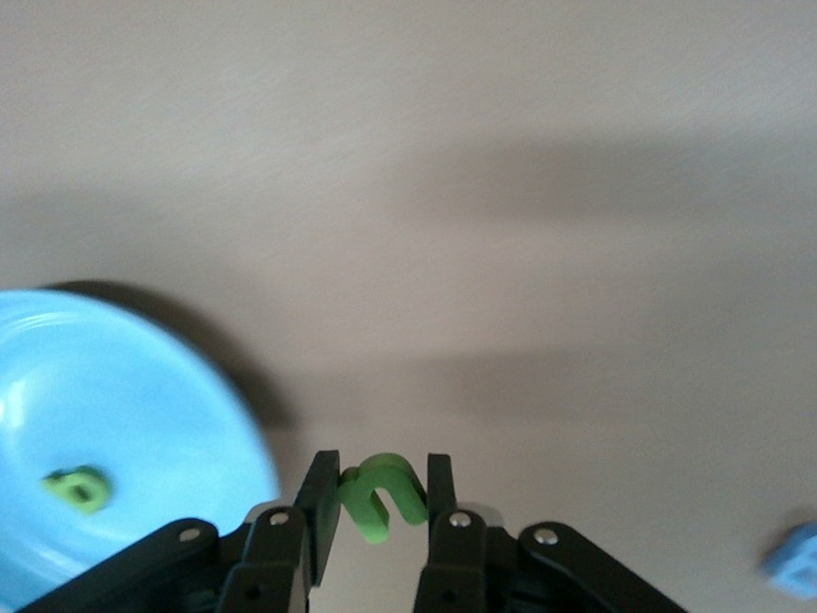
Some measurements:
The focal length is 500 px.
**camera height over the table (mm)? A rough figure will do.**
It's 213 mm up.

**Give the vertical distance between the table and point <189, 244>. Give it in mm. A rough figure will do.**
Its height is 0 mm.

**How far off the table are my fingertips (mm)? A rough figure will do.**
I'd estimate 76 mm.

